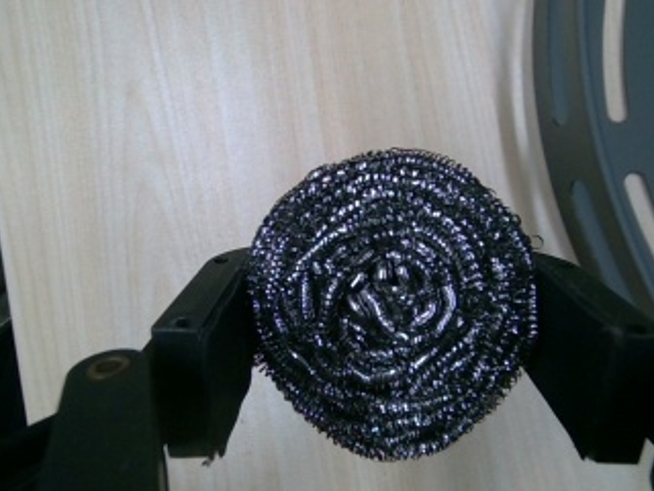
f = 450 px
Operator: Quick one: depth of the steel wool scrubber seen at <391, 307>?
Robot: 6.9 cm.
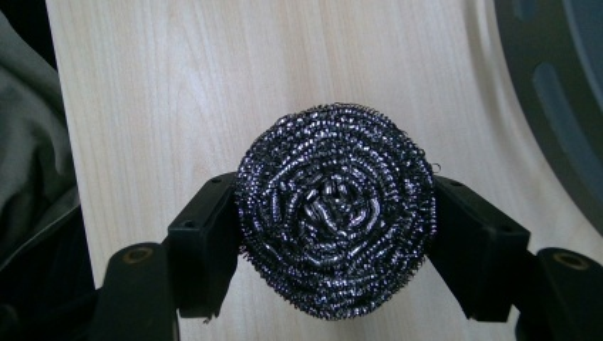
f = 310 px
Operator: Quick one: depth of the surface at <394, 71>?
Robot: 15.8 cm.
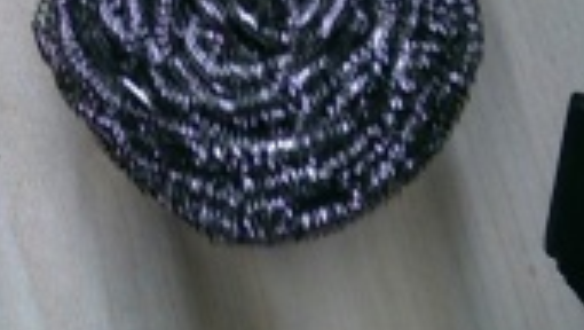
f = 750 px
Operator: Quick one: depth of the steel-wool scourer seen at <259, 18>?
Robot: 9.0 cm.
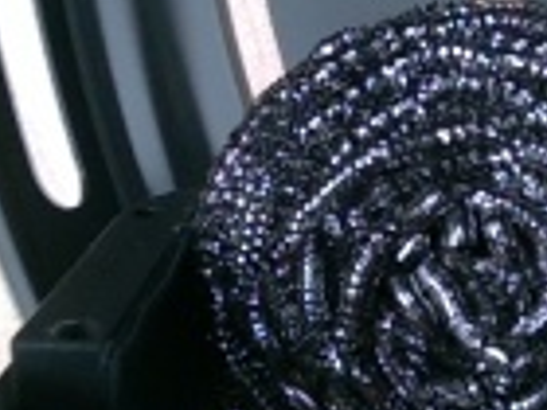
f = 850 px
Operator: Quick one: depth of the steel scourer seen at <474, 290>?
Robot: 6.9 cm.
